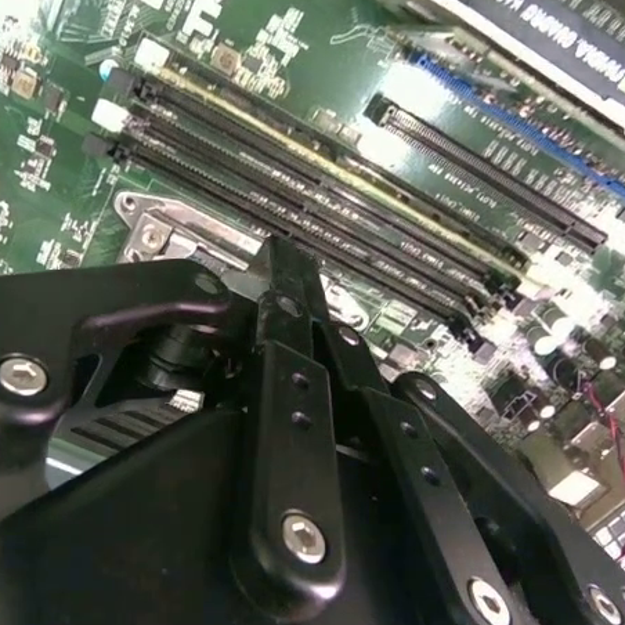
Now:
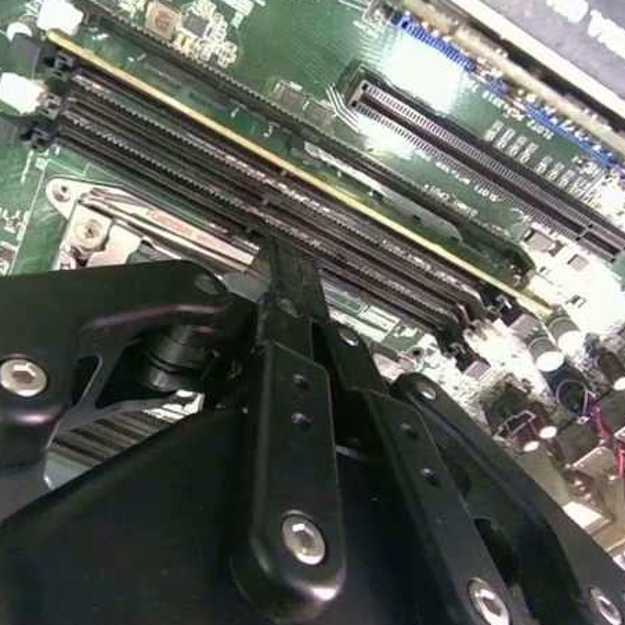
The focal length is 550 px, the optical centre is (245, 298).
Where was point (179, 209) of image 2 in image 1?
[230, 218]
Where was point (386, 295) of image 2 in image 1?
[406, 290]
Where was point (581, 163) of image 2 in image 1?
[561, 174]
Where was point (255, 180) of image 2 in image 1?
[295, 191]
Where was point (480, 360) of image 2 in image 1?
[488, 343]
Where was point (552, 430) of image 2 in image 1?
[551, 409]
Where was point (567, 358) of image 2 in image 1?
[558, 347]
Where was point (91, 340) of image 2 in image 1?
on the gripper
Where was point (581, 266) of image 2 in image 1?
[566, 261]
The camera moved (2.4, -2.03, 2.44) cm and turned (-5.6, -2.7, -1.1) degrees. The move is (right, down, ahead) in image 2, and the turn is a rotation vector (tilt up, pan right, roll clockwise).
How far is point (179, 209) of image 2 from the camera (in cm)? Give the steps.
Same point in image 1: (230, 218)
Lens distortion: small
Corrected for the turn = (230, 218) rotated by (5.6, 2.7, 1.1) degrees = (258, 162)
Disparity in x = 258 - 179 = 79 px
Pixels from centre = 258 - 245 = 13 px
Depth = (focal length · move right - pixels from centre · move ahead) / disparity = (550 · 2.4 - 13 · 2.44) / 79 = (1320 - 31.72) / 79 = 1288.28 / 79 = 16.3 cm
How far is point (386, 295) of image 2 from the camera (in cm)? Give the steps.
Same point in image 1: (406, 290)
Lens distortion: small
Corrected for the turn = (406, 290) rotated by (5.6, 2.7, 1.1) degrees = (436, 239)
Disparity in y = 239 - 295 = -56 px
Pixels from centre = 239 - 298 = -59 px
Depth = (focal length · move down - pixels from centre · move ahead) / disparity = (550 · (-2.03) - (-59) · 2.44) / (-56) = (-1116.5 - (-143.96)) / (-56) = -972.54 / (-56) = 17.4 cm
